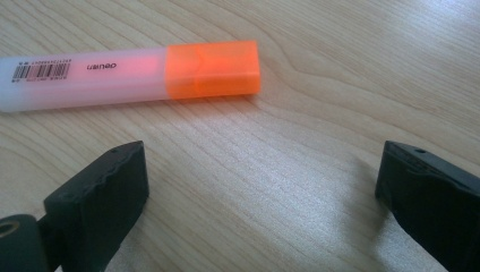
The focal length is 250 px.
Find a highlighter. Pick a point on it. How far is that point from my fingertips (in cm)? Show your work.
Where the fingertips would meet: pixel (259, 150), depth ≈ 11.2 cm
Highlighter: pixel (130, 77), depth ≈ 10.2 cm
Ahead = object depth - fingertip depth = 10.2 - 11.2 = -1.0 cm
Right of the fingertips ≈ -5.4 cm
Down from the fingertips ≈ -3.1 cm
Total distance = √(ahead² + right² + down²) = √((-1.0)² + (-5.4)² + (-3.1)²) = 6.3 cm
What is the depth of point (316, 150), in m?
0.105
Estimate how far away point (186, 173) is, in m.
0.102
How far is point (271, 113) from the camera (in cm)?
11.2
